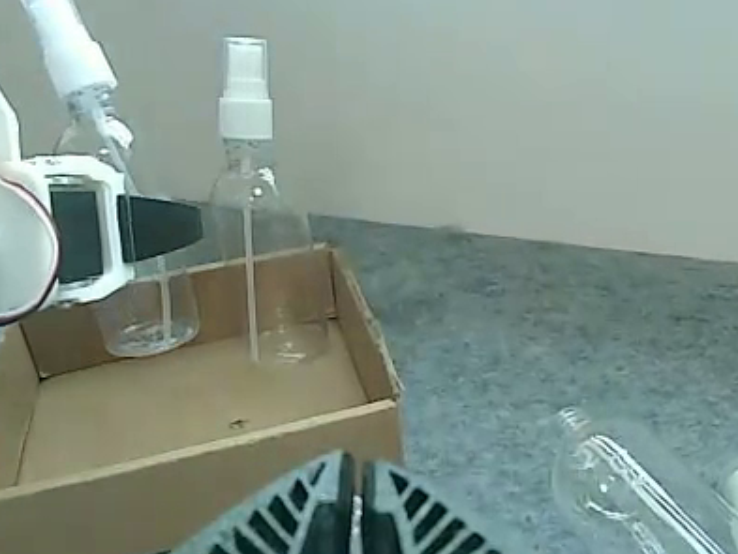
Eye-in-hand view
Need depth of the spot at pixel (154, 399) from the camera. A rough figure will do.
39 centimetres
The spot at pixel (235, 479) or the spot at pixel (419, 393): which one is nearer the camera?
The spot at pixel (235, 479)
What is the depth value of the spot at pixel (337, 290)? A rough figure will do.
42 centimetres
